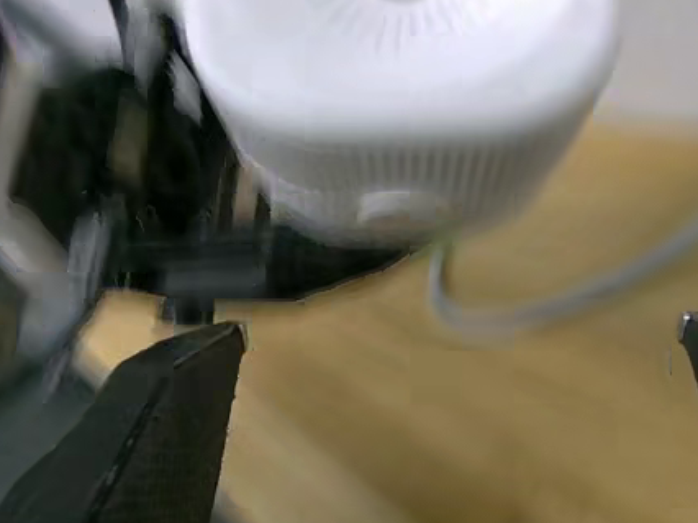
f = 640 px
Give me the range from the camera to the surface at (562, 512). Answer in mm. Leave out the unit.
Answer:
279
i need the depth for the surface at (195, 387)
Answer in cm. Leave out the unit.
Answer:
8.3
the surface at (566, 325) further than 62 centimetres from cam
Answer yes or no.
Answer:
No.
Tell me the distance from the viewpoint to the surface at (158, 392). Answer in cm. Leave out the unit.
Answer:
7.4
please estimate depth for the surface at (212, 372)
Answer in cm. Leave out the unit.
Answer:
8.9
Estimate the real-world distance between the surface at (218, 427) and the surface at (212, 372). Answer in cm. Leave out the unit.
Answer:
1.0
